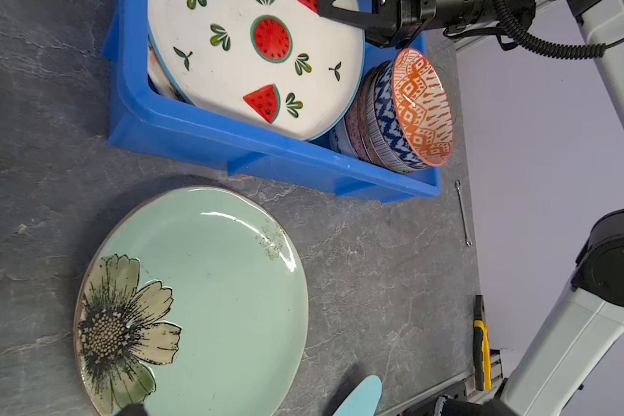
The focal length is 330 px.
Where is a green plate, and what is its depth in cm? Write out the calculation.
Position in the image: (192, 318)
Endpoints: (97, 252), (288, 388)
Span in pixels = √((288 − 97)² + (388 − 252)²) = 234 px
True span ≈ 19.5 cm
Distance from the camera = focal length × true span / span in pixels = 330 × 19.5 / 234 = 27.5 cm
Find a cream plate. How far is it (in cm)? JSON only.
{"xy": [260, 62], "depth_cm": 30.1}
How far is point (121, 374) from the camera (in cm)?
22.8
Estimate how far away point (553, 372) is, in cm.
36.7
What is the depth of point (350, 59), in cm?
34.0
